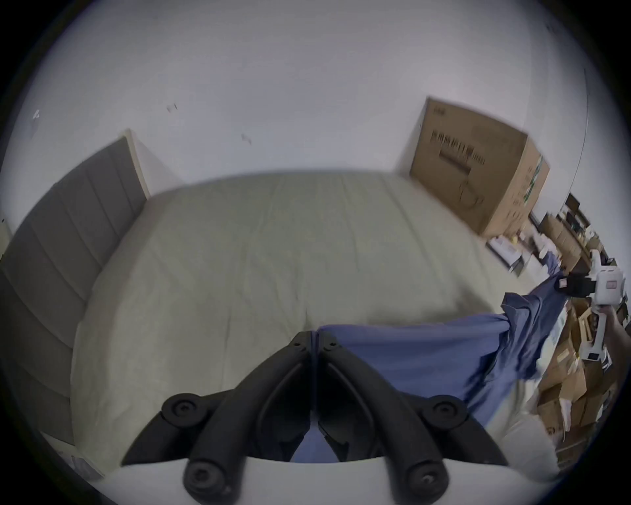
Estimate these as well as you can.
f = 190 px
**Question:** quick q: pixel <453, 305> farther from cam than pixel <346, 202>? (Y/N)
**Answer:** N

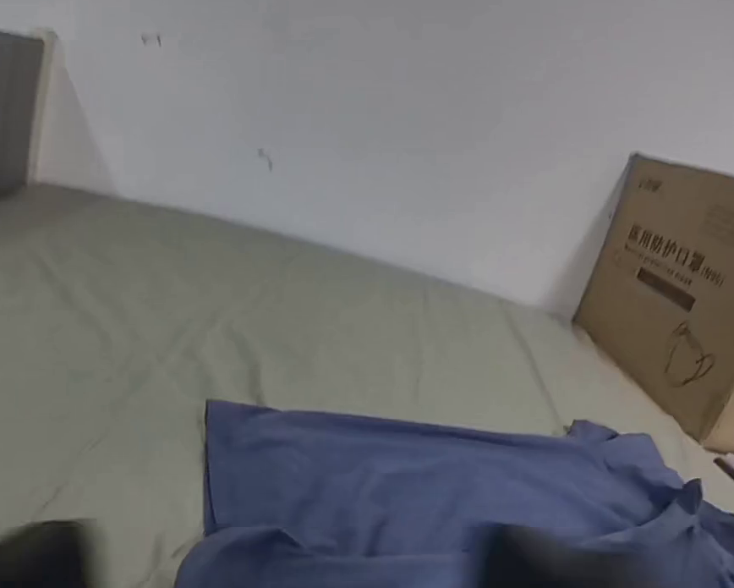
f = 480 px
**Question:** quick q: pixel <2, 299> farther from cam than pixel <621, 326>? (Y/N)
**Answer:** N

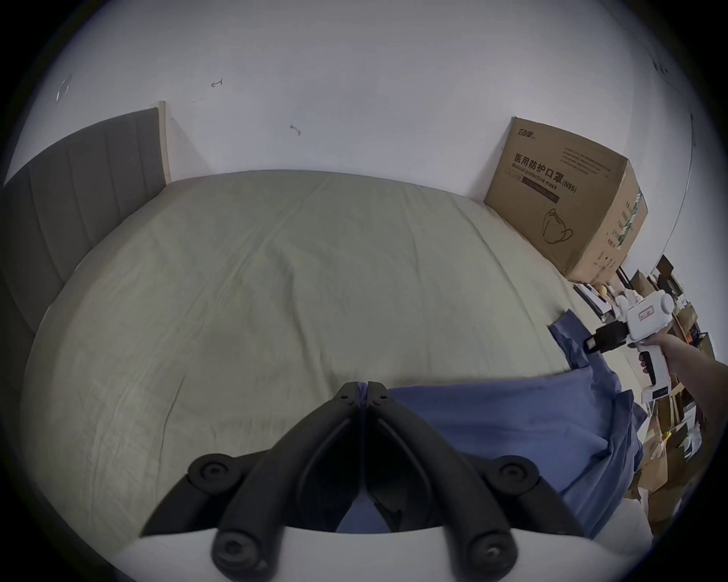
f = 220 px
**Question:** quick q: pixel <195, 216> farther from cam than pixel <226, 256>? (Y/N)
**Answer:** Y

